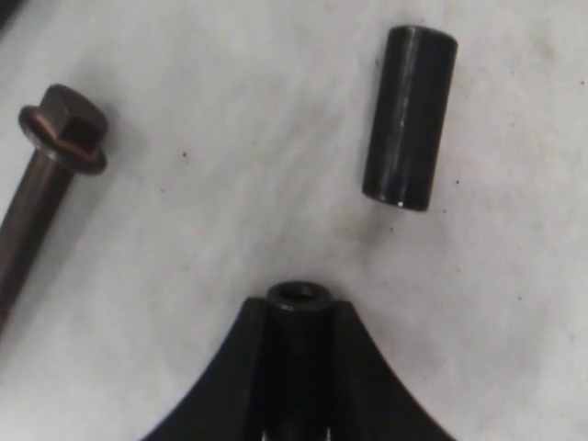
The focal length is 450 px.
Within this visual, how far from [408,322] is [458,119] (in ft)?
0.177

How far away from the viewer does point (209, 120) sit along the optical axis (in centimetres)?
10.8

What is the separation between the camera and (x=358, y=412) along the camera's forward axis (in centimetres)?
7.9

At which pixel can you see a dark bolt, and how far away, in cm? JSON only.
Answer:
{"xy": [41, 197], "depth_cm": 10.2}

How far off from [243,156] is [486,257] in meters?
0.069

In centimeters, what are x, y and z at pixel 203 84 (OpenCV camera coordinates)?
(-2.1, -2.7, 10.7)

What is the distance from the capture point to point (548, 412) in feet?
0.412

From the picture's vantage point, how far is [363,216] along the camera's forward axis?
116 mm

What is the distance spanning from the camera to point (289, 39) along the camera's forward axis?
0.108m

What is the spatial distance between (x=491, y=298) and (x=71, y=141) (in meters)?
0.110

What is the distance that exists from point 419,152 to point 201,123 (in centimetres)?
5.1

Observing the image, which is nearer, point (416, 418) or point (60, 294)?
point (416, 418)

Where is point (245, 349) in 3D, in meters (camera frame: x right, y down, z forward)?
(-0.010, 0.030, 0.093)

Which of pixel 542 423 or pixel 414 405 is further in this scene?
pixel 542 423

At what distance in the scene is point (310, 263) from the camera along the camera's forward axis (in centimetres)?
11.6

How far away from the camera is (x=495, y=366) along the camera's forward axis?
123 mm

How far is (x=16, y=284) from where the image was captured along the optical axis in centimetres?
10.7
